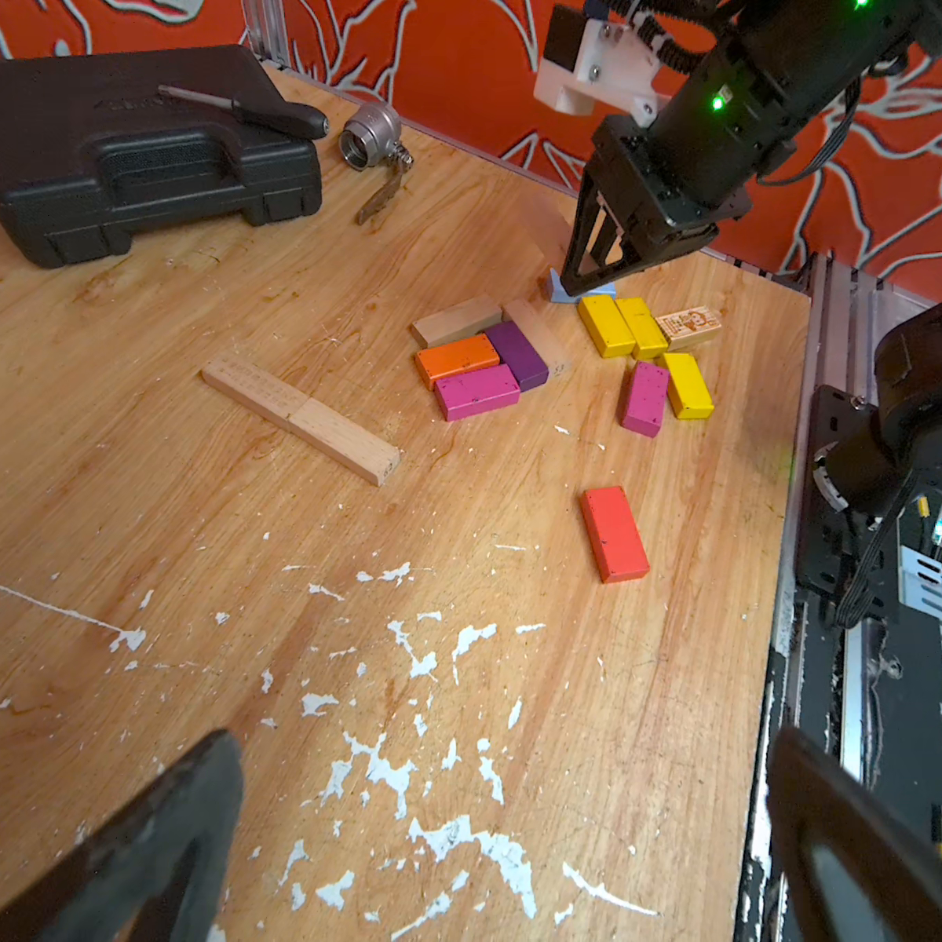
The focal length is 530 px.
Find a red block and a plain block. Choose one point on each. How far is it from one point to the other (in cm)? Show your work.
Red block: pixel (607, 512), depth ≈ 36.6 cm
Plain block: pixel (482, 390), depth ≈ 40.5 cm
Difference in the image plane ≈ 12.1 cm
Depth difference = 40.5 − 36.6 = 3.9 cm
Straight-line distance = √(difference in the image plane² + depth difference²) = √(12.1² + 3.9²) = 12.7 cm
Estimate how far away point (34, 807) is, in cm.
24.6
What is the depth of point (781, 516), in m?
0.406
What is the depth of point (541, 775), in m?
0.287
